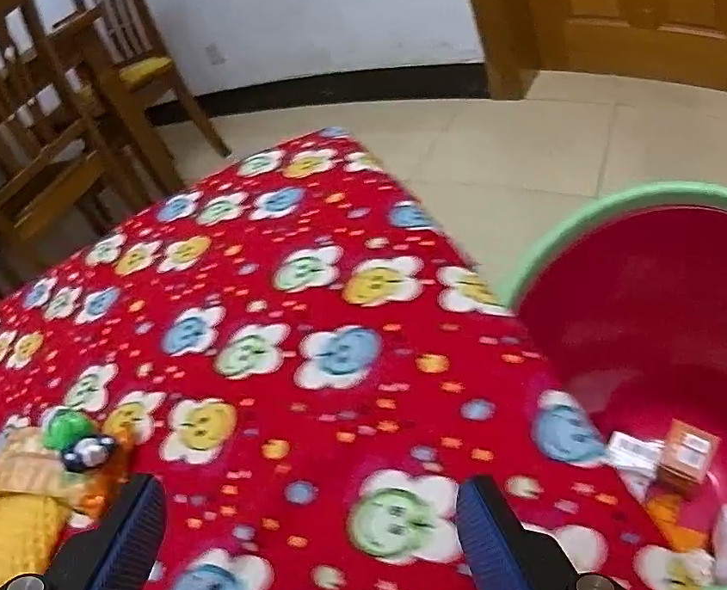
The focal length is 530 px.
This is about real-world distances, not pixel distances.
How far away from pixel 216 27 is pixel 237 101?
34.9 cm

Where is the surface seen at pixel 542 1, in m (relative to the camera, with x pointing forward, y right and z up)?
(1.449, 0.584, 0.943)

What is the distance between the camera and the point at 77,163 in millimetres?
1169

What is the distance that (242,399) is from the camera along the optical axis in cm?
23.4

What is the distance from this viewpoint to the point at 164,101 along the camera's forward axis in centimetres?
224.2

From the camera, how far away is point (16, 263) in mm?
1389

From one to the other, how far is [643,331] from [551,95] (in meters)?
1.37

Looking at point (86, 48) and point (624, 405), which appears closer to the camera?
point (624, 405)

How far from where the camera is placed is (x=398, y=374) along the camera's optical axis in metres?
0.22

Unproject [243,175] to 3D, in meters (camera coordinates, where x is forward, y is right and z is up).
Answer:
(0.410, -0.094, 0.097)

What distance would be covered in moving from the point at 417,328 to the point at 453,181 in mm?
1151

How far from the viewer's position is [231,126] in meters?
2.06

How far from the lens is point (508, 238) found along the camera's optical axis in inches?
43.69

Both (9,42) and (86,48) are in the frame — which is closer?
(9,42)

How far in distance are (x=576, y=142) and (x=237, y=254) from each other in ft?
4.02

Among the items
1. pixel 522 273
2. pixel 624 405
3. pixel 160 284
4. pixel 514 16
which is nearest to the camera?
pixel 522 273

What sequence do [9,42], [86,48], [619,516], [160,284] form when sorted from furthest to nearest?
[86,48], [9,42], [160,284], [619,516]

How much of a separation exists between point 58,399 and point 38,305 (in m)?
0.14

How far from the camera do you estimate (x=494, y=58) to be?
1471 millimetres

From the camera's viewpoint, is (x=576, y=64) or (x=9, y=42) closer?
(x=9, y=42)

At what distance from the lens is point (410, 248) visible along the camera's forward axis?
27.6 centimetres

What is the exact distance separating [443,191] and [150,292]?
1.06 m

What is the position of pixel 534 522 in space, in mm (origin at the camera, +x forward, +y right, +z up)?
(158, 58, -73)
